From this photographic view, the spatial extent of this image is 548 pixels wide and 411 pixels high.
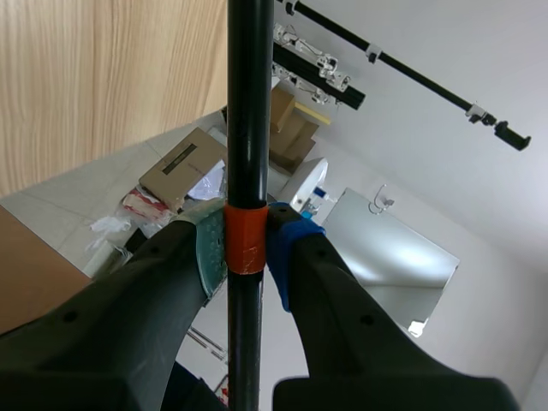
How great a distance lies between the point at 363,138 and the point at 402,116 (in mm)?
415

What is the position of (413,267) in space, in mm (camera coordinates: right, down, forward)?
(914, 434, 2262)

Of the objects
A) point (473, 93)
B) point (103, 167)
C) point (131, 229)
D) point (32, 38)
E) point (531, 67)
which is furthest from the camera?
point (131, 229)

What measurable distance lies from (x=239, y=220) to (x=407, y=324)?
2.379 meters

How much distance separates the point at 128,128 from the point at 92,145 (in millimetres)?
40

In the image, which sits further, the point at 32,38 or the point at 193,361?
the point at 193,361

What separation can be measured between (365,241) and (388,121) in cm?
85.8

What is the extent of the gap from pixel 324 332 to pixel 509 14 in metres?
1.354

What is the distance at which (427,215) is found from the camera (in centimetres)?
231.3

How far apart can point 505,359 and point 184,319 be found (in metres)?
2.642

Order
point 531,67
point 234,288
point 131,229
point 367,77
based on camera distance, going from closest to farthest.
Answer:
point 234,288 → point 531,67 → point 367,77 → point 131,229

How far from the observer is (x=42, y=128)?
23.1 cm

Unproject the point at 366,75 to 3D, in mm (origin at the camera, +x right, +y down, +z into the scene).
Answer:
(434, -633, 1652)

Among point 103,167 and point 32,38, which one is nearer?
point 32,38

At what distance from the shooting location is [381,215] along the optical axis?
233.6 cm

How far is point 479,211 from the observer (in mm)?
2021

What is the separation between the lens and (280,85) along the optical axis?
2.063m

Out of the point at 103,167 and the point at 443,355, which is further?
the point at 443,355

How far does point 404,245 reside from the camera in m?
2.294

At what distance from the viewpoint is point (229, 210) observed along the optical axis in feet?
0.364

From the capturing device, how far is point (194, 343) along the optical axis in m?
2.081

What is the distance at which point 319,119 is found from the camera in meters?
2.131

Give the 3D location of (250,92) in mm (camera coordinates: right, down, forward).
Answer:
(-8, -31, 94)
